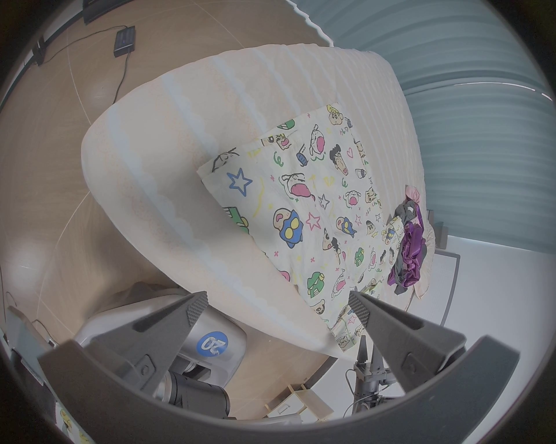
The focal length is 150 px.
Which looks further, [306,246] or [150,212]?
[306,246]

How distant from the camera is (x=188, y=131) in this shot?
5.08 inches

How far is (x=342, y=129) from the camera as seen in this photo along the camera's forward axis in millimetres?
263

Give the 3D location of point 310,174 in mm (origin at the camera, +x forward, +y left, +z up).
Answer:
(222, -50, 72)

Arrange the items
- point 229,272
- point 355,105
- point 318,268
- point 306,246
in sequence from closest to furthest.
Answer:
point 229,272 < point 306,246 < point 318,268 < point 355,105

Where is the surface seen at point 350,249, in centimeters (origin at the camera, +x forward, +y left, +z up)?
(31.0, -16.3, -6.2)

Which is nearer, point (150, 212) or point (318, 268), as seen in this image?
point (150, 212)

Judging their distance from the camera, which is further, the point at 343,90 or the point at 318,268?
the point at 343,90

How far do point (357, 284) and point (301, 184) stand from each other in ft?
1.03

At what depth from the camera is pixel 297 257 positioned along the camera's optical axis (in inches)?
8.03

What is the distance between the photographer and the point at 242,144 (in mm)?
163

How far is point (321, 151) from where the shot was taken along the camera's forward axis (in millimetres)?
232

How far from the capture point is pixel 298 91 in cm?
20.0

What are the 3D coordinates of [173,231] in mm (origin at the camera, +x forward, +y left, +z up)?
(134, 105, -10)

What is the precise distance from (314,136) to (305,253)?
0.609 feet

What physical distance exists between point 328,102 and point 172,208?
32.3cm

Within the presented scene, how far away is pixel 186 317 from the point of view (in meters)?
0.07

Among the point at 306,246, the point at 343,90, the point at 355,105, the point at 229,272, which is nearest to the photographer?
the point at 229,272

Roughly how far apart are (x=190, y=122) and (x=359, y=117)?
376mm

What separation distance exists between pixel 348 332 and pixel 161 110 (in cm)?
54.9

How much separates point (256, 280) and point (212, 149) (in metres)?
0.17

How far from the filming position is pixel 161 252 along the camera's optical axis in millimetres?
131

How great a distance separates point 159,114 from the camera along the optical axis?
10.9 centimetres
